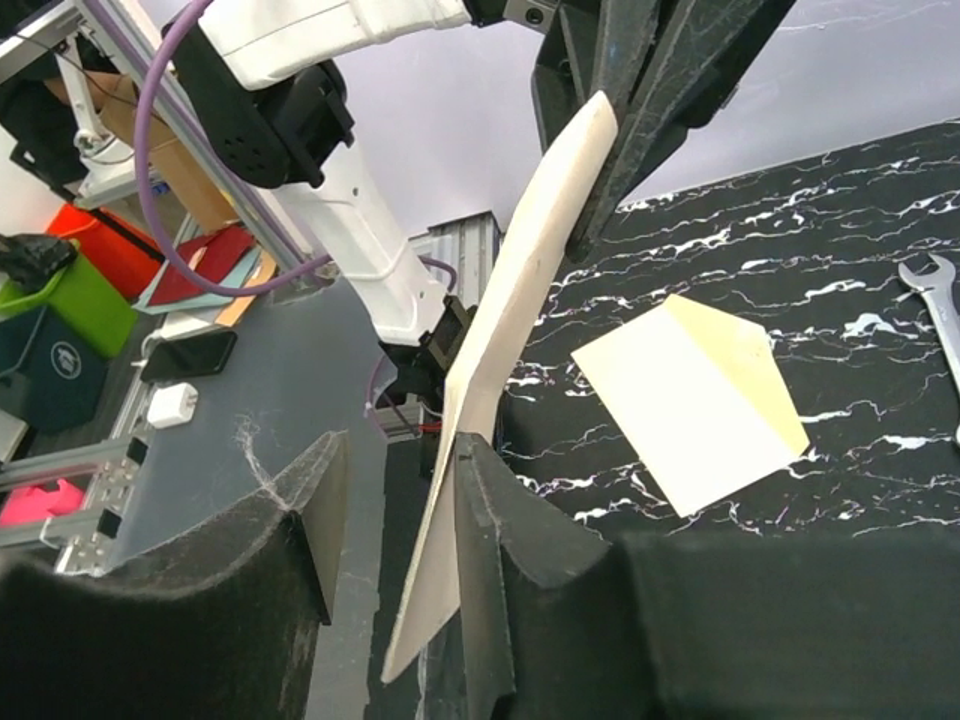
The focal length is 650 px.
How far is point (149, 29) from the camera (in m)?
0.715
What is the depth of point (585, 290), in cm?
76.0
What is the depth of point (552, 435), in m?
0.657
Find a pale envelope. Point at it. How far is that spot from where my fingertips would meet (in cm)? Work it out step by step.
Where the fingertips would meet: at (397, 443), depth ≈ 14.9 cm
Pale envelope: at (680, 371), depth ≈ 64.6 cm
Ahead = object depth - fingertip depth = 64.6 - 14.9 = 49.7 cm
Right of the fingertips ≈ 25.5 cm
Down from the fingertips ≈ -1.3 cm
Distance = sqrt(ahead^2 + right^2 + down^2) = sqrt(49.7^2 + 25.5^2 + (-1.3)^2) = 55.9 cm
